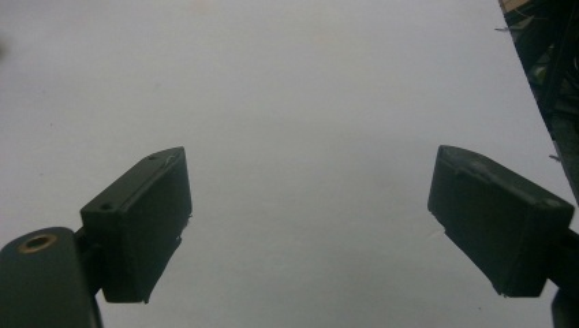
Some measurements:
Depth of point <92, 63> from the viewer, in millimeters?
Roughly 208 mm from the viewpoint.
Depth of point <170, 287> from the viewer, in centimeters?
It's 12.8 cm away.
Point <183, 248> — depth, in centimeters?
Looks like 13.7 cm.
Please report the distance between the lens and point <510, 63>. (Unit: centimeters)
Somewhere near 21.0 cm.
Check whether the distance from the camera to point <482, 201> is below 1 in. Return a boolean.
false
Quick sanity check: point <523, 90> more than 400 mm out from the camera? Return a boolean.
false
